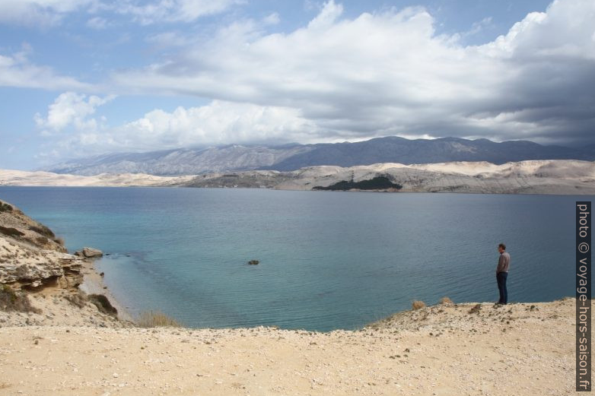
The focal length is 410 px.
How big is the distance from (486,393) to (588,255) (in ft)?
163

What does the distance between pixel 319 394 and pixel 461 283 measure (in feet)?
101

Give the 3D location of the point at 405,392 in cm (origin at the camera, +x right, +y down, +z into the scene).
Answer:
(267, 483, 1025)

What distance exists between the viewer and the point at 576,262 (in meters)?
46.9

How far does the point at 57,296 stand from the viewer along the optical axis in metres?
22.2

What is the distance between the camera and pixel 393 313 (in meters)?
28.5

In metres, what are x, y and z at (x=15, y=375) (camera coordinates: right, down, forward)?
(-6.65, 4.20, 9.72)

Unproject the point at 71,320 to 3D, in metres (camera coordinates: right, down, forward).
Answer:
(-11.25, 6.08, 20.49)

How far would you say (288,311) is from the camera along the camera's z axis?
2887 centimetres

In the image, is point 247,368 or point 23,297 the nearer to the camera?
point 247,368

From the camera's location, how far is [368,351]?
42.9 feet

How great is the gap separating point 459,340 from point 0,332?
14885mm

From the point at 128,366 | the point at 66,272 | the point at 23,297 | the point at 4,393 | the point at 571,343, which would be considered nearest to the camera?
the point at 4,393

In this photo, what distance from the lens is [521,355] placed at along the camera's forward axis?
13.0 meters

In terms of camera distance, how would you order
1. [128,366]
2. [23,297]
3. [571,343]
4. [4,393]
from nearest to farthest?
[4,393], [128,366], [571,343], [23,297]

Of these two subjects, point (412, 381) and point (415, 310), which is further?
point (415, 310)

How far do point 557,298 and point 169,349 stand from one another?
32.1 m

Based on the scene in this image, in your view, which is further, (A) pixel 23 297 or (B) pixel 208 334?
(A) pixel 23 297

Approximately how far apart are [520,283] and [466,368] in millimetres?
29215

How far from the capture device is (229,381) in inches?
404

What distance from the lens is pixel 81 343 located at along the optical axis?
12.1 m

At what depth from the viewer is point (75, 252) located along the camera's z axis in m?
49.7

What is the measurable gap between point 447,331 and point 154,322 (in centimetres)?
1521
